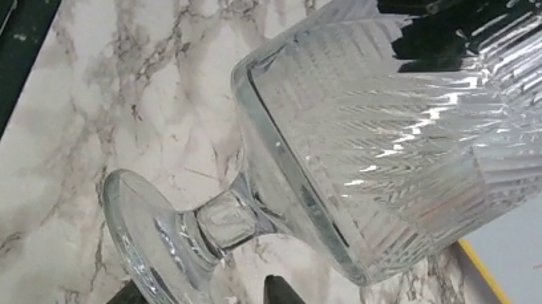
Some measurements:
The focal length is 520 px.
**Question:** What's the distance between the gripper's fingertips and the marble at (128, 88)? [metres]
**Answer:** About 0.278 m.

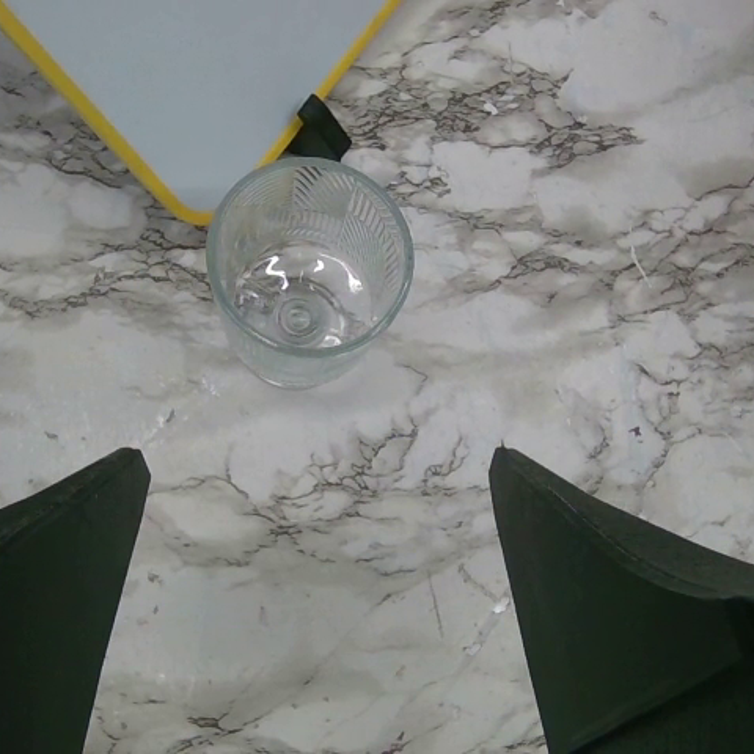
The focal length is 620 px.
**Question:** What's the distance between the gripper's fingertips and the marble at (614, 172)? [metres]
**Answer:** About 0.293 m.

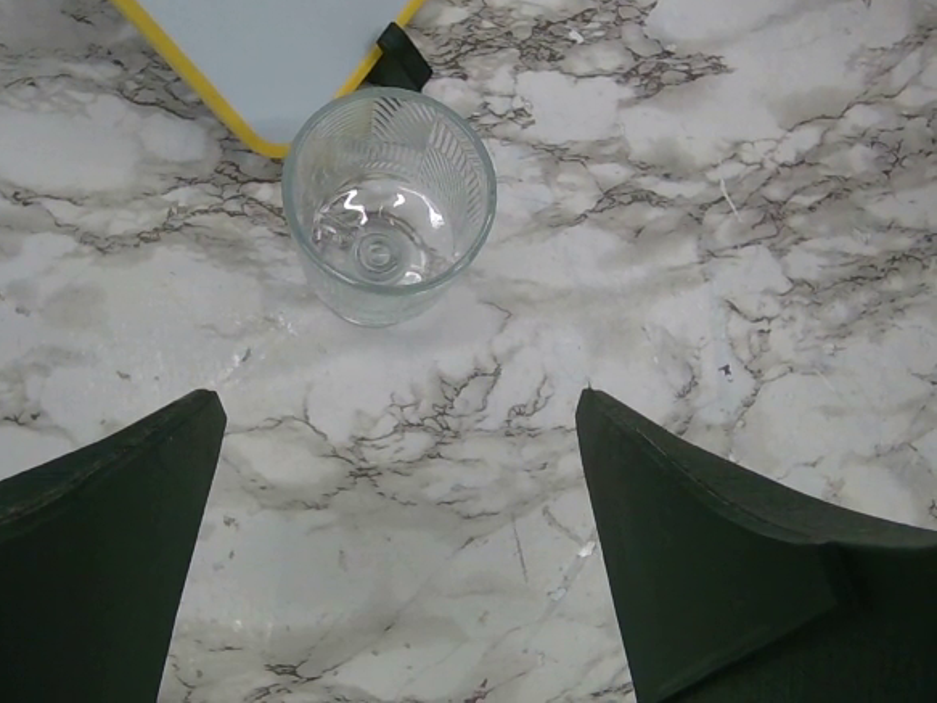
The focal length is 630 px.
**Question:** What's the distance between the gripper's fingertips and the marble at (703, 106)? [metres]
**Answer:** About 0.289 m.

